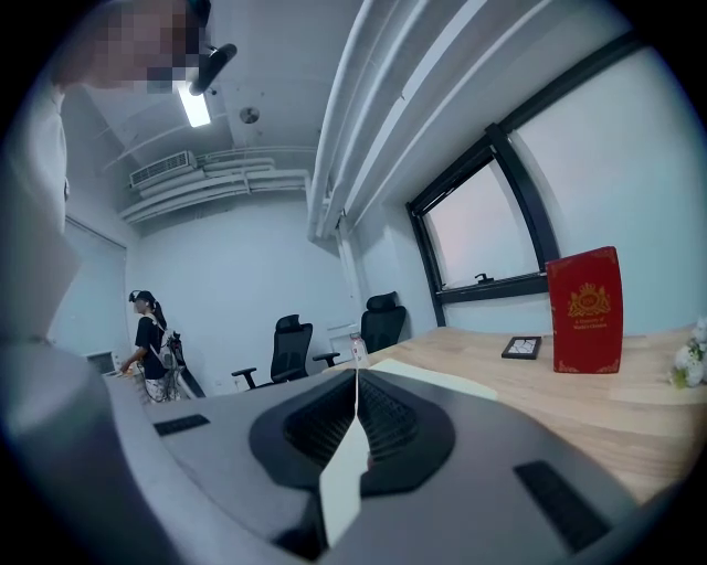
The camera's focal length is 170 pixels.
If you measured straight from pixel (x=439, y=214) to pixel (x=398, y=291) with a ruler, what would you get, in m? Round it. Tell me briefly. Roughly 0.7 m in a straight line.
If I drew a straight line from pixel (x=393, y=265) to pixel (x=235, y=178), how long would it be, in m? Round it. Tell me briefly. Around 2.1 m.
What distance separates pixel (x=439, y=214) from the camera, in m? Round it. Answer in a sentence. It's roughly 1.2 m from the lens.
From the camera, how far is pixel (x=391, y=240), in m? Round it. Answer in a sentence. Pixel (x=391, y=240) sits about 1.3 m away.
